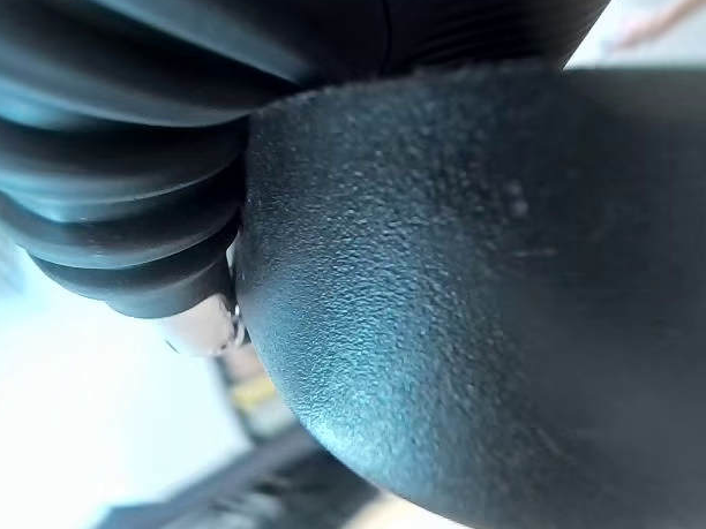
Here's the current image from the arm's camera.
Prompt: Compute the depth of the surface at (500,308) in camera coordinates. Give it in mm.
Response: approximately 51 mm

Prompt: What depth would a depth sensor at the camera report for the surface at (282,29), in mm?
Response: approximately 46 mm

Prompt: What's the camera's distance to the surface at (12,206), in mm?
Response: approximately 57 mm

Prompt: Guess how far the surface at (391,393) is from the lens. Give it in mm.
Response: approximately 63 mm

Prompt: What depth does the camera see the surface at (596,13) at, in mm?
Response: approximately 66 mm

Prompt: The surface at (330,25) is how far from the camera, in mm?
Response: approximately 50 mm

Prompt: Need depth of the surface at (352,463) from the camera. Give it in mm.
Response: approximately 76 mm

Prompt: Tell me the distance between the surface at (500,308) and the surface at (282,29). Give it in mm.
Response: approximately 48 mm

